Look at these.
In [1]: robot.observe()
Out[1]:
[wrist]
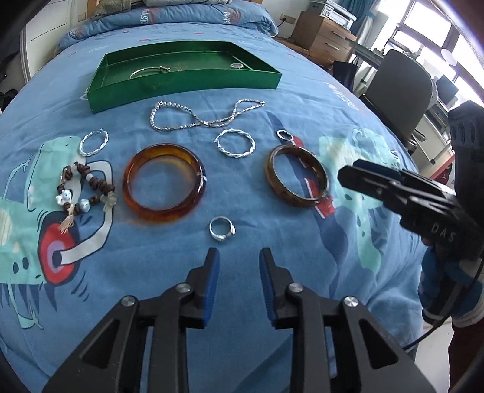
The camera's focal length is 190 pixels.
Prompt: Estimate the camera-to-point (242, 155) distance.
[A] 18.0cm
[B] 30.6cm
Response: [A] 18.0cm

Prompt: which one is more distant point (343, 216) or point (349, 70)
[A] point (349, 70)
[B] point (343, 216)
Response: [A] point (349, 70)

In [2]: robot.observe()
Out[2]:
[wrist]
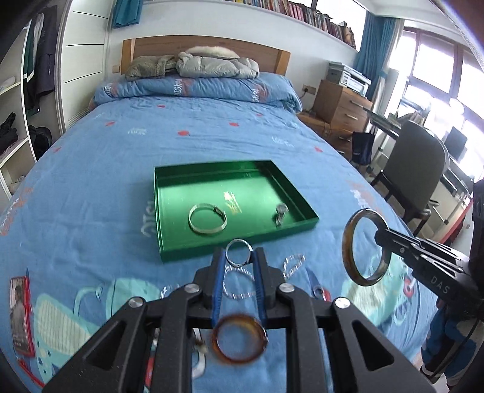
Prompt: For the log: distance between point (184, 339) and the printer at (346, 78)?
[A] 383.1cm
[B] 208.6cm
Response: [B] 208.6cm

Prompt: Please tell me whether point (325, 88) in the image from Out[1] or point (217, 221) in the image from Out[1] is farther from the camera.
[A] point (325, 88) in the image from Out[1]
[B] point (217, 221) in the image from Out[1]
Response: [A] point (325, 88) in the image from Out[1]

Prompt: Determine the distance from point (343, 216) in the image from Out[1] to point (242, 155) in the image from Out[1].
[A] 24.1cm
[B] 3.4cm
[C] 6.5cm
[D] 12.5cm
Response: [D] 12.5cm

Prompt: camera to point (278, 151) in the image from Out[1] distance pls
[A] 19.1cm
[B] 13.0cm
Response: [A] 19.1cm

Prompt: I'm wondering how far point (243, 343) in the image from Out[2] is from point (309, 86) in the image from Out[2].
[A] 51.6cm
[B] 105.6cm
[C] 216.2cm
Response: [C] 216.2cm

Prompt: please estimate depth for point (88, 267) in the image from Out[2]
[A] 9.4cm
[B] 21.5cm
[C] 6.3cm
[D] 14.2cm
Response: [B] 21.5cm

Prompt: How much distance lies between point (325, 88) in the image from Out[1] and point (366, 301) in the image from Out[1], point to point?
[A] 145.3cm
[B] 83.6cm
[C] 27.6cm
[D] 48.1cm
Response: [D] 48.1cm

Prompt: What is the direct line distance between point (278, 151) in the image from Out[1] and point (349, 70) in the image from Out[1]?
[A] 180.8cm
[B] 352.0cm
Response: [A] 180.8cm

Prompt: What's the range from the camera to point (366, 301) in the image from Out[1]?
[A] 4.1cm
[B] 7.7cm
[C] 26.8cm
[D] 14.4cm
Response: [D] 14.4cm

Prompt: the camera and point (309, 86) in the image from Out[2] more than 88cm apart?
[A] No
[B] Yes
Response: [B] Yes

